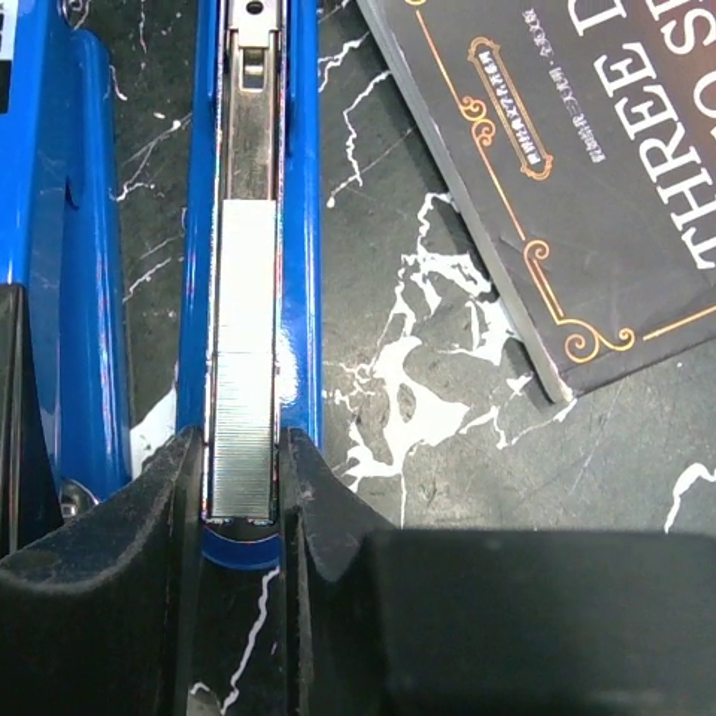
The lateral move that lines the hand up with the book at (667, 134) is 10.6 cm right.
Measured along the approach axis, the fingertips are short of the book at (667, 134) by 6.2 cm.
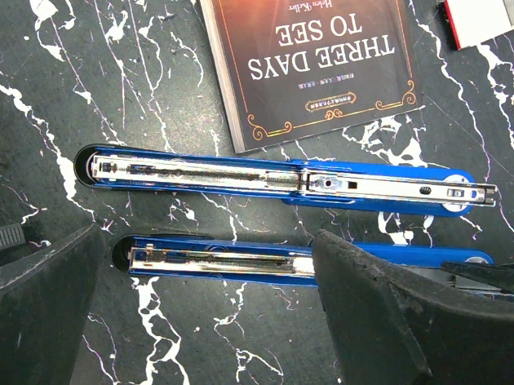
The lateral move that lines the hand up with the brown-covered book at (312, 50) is 7.1 cm right.
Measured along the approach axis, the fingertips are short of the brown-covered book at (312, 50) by 14.5 cm.
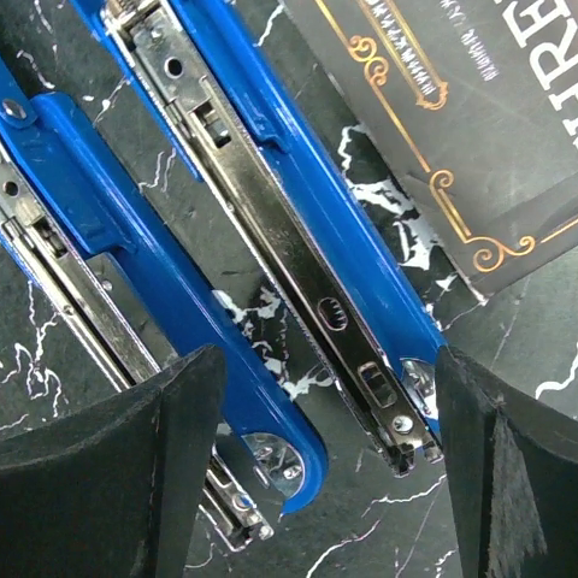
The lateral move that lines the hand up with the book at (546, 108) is 5.8 cm right.
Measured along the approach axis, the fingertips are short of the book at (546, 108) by 3.9 cm.
